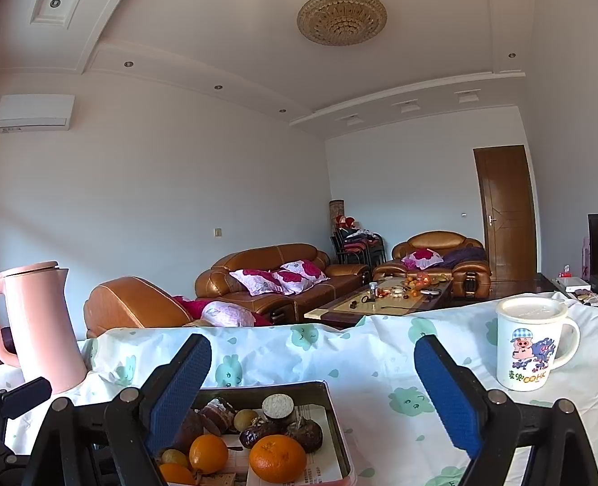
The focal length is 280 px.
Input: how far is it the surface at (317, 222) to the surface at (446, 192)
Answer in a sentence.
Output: Measured point to point, the surface at (317, 222) and the surface at (446, 192) are 2.20 m apart.
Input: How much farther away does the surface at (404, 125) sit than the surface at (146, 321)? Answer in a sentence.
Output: The additional distance from the camera to the surface at (404, 125), beyond the surface at (146, 321), is 3.14 m.
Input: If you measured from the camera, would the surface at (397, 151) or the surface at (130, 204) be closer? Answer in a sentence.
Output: Of the two, the surface at (397, 151) and the surface at (130, 204), the one nearest the camera is the surface at (130, 204).
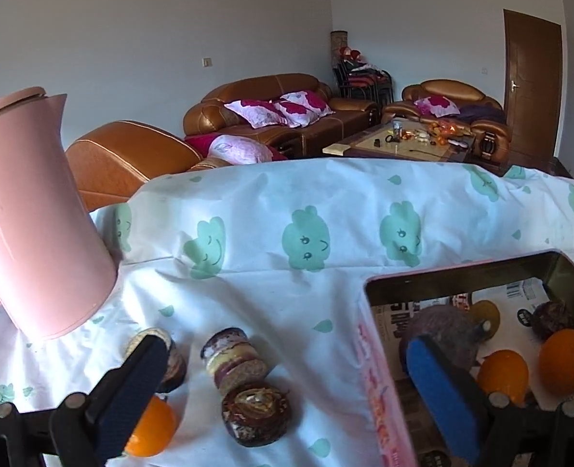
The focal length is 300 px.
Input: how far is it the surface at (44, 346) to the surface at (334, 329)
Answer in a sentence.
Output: Measured point to point, the surface at (44, 346) and the surface at (334, 329) are 0.27 m apart.
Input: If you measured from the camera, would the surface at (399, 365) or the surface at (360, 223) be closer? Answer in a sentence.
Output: Of the two, the surface at (399, 365) and the surface at (360, 223), the one nearest the camera is the surface at (399, 365).
